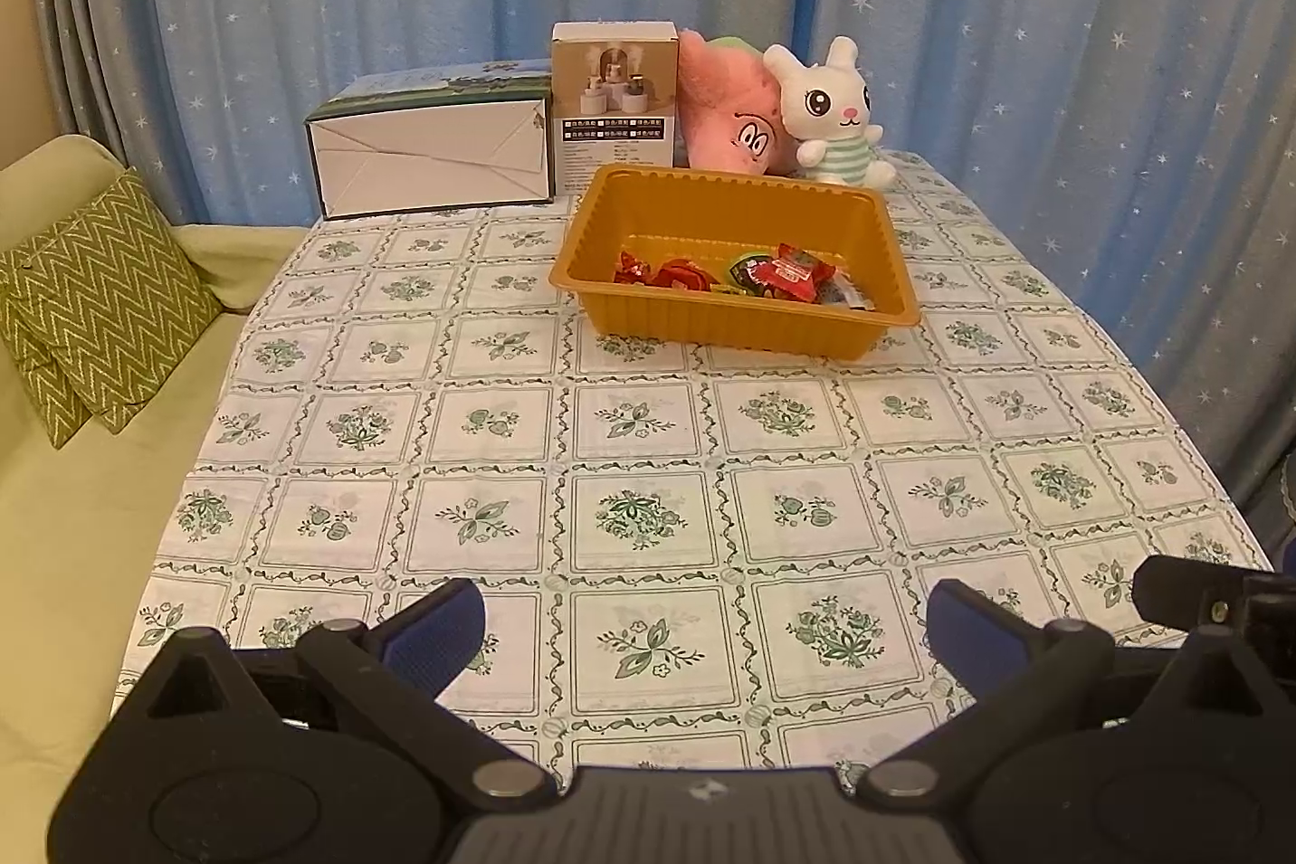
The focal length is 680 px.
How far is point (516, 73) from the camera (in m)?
0.680
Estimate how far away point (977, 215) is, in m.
0.748
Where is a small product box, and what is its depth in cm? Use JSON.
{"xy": [615, 71], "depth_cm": 62.4}
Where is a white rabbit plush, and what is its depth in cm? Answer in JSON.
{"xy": [822, 99], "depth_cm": 65.3}
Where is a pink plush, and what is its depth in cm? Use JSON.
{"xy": [731, 124], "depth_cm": 68.6}
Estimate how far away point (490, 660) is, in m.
0.322
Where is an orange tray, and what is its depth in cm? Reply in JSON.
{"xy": [711, 218], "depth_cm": 61.8}
